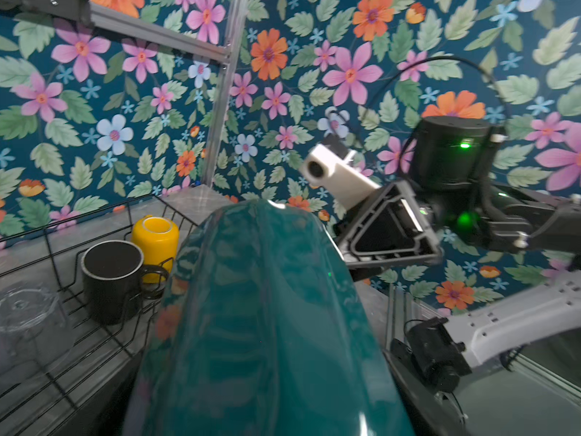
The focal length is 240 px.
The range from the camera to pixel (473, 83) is fifty-eight centimetres.
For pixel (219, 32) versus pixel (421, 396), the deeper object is pixel (219, 32).
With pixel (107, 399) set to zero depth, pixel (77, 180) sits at forty-three centimetres.
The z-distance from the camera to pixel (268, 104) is seventy-six centimetres.
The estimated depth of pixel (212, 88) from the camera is seventy-five centimetres.
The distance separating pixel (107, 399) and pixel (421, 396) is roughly nine centimetres.
